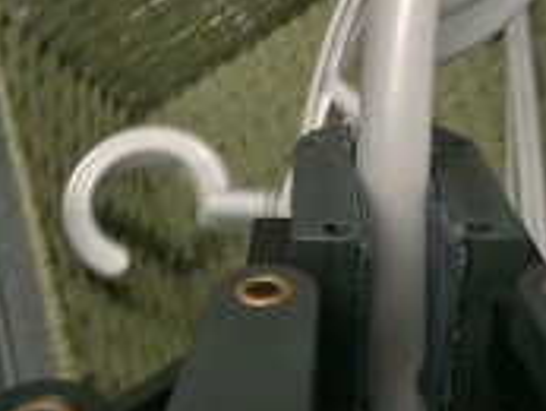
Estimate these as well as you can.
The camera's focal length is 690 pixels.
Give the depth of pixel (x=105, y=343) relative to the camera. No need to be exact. 0.24 meters
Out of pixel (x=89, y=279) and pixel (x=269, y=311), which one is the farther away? Pixel (x=89, y=279)
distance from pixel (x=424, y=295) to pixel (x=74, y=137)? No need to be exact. 0.25 meters
